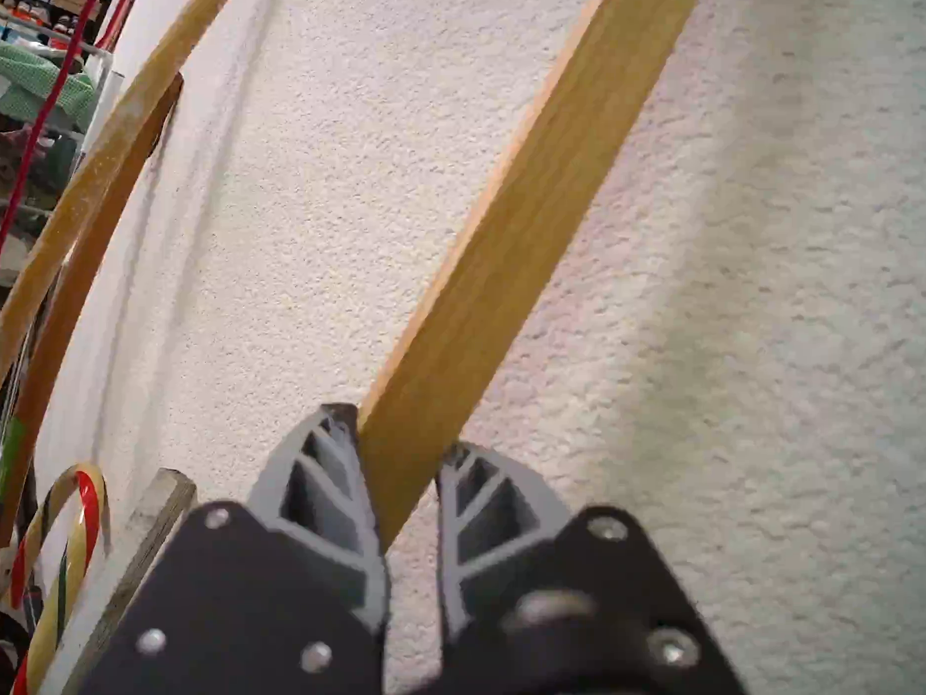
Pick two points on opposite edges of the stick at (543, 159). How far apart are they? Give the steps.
Actual size ≈ 2.2 cm
Edges: (510, 141), (598, 190)
Size in the image = √((598 - 510)² + (190 - 141)²) = 101 px
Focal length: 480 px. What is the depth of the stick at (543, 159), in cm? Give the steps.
Depth = focal length × actual size / size in the image = 480 × 2.2 / 101 = 10.5 cm
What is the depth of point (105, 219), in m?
0.49
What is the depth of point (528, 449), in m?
0.14
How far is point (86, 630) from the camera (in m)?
0.24
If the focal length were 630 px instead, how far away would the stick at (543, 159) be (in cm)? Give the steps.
Depth = focal length × actual size / size in the image = 630 × 2.2 / 101 = 13.7 cm
